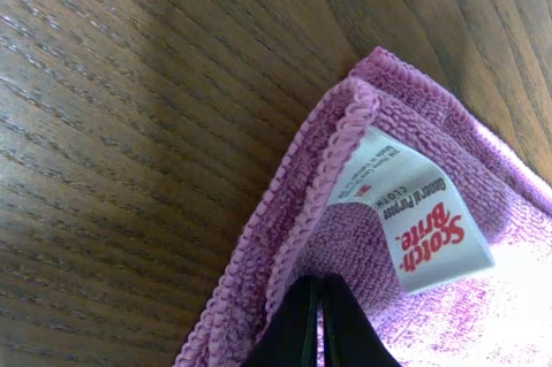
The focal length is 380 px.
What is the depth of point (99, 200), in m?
0.069
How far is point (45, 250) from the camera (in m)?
0.066
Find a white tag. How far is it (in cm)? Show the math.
Location: (413, 216)
Edge pixels: (385, 238), (450, 179)
Size in the image = sqrt((450 - 385)**2 + (238 - 179)**2) = 88 px
True size ~ 2.3 cm
Depth = focal length * true size / size in the image = 380 * 2.3 / 88 = 9.9 cm
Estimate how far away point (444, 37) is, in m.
0.104
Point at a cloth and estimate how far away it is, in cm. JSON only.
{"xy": [494, 287], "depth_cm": 13.4}
